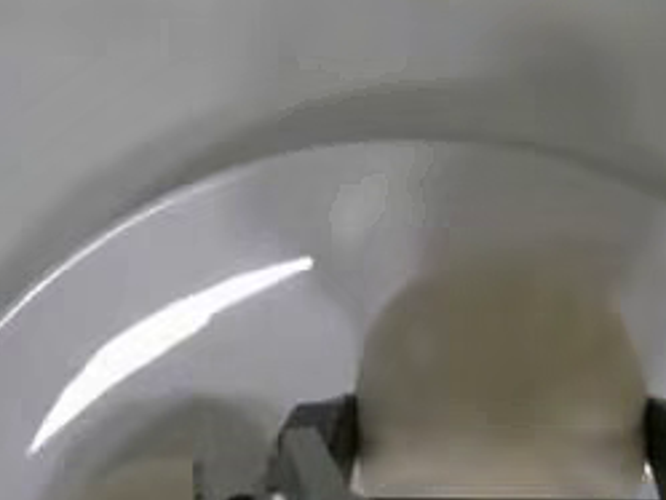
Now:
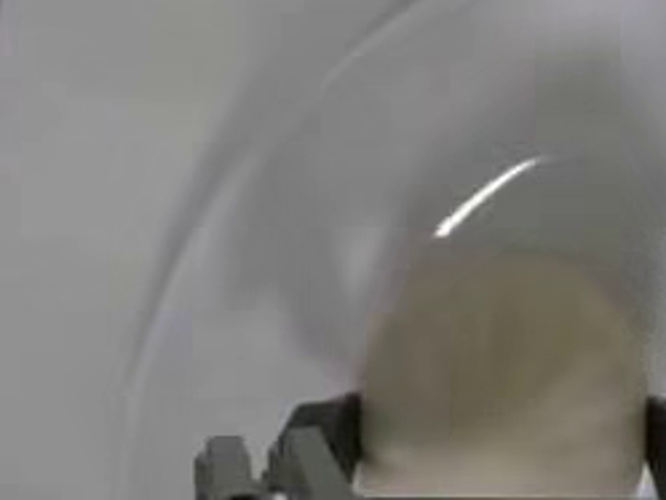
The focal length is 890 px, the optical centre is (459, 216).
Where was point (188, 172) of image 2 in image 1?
out of view
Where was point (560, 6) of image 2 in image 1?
[248, 216]
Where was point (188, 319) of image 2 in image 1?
out of view
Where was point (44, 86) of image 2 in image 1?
out of view
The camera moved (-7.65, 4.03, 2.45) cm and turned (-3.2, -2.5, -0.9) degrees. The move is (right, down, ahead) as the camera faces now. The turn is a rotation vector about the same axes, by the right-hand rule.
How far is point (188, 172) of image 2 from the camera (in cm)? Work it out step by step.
Match in image 1: out of view, so can't triangulate
Depth by eye ≈ 25.7 cm
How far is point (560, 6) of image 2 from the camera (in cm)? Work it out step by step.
Match in image 1: (248, 216)
Lens distortion: small
Without the rotation = (248, 216) rotated by (3.2, 2.5, 0.9) degrees = (289, 163)
Disparity in x = 289 − 560 = -271 px
Pixels from centre = 289 − 459 = -170 px
Depth = (focal length × move right − pixels from centre × move ahead) / disparity = (890 × (-7.65) − (-170) × 2.45) / (-271) = (-6808.5 − (-416.5)) / (-271) = -6392 / (-271) = 23.6 cm
